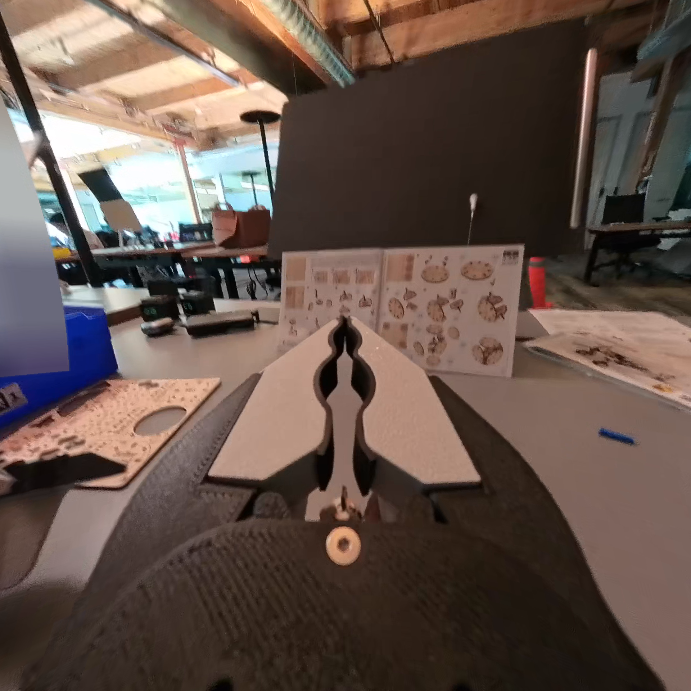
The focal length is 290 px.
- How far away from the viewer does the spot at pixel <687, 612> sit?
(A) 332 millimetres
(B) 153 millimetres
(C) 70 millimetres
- (B)
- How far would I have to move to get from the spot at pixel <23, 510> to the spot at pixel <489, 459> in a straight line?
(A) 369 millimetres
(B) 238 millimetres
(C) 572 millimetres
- (B)
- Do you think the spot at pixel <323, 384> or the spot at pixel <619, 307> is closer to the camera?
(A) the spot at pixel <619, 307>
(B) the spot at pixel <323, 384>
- (B)
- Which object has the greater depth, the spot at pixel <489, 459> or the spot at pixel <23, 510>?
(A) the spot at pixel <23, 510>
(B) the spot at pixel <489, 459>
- (A)
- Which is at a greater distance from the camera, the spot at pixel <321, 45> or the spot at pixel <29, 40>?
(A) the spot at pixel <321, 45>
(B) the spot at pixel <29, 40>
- (B)
